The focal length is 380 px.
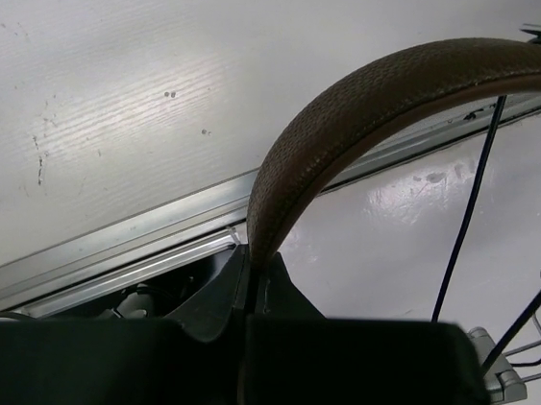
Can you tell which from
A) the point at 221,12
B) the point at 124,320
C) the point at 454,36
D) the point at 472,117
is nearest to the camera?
the point at 124,320

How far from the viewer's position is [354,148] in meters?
0.10

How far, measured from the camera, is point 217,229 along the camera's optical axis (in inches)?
13.63

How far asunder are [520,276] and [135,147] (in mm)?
395

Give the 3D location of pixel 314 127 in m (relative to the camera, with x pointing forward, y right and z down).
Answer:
(0.106, 0.012, -0.021)

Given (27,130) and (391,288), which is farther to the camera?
(391,288)

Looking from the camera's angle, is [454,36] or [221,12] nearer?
[221,12]

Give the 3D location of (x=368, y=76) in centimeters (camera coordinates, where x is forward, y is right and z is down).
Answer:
(10.6, 2.7, -3.5)

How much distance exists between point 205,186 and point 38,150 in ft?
0.46

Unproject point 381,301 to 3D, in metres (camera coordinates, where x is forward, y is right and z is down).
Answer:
(0.369, 0.110, 0.099)

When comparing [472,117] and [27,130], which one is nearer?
[27,130]

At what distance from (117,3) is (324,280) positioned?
0.960 ft

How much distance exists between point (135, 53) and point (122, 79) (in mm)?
23

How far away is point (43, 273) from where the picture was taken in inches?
13.35

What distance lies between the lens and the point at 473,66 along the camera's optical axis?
9.6cm

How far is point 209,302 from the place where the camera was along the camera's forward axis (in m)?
0.09

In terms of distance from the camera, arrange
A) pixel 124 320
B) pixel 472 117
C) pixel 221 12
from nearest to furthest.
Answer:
pixel 124 320
pixel 221 12
pixel 472 117

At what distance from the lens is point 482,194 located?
0.36 m

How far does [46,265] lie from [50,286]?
2.1cm

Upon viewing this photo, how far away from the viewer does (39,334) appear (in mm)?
33

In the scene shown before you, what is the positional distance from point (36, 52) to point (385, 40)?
284 millimetres

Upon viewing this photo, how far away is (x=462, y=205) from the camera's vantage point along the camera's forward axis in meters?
0.36

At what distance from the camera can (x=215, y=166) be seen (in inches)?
13.04
